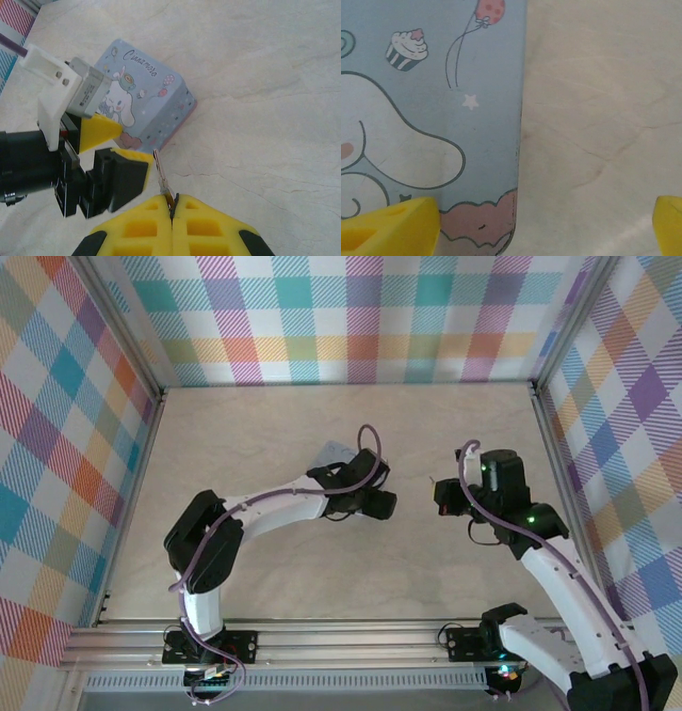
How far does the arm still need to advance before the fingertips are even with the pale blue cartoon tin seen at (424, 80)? 1 in
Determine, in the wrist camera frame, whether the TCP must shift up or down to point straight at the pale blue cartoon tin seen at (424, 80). Up
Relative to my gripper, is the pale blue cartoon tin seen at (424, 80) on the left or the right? Left
